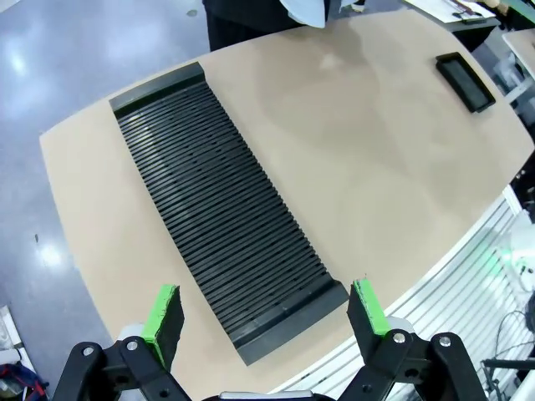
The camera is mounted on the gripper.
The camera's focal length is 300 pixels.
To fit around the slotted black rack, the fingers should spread 175 mm.
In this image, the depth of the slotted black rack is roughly 435 mm.
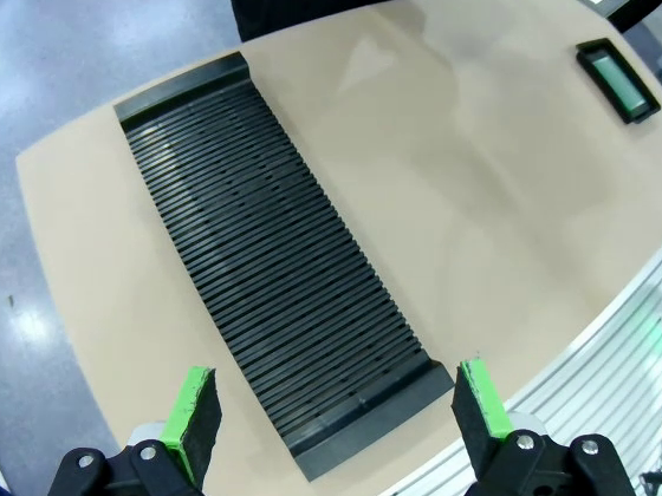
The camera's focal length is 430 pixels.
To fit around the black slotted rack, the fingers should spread 176 mm.
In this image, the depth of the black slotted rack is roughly 432 mm.
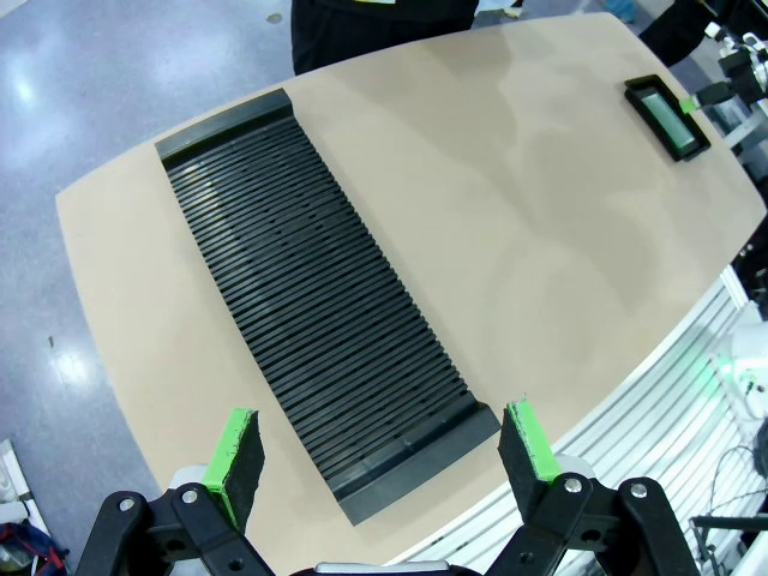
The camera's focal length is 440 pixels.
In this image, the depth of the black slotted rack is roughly 432 mm.
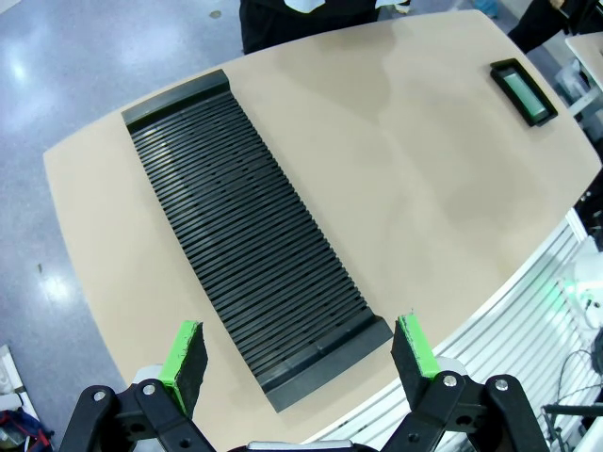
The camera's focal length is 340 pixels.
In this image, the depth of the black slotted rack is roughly 432 mm.
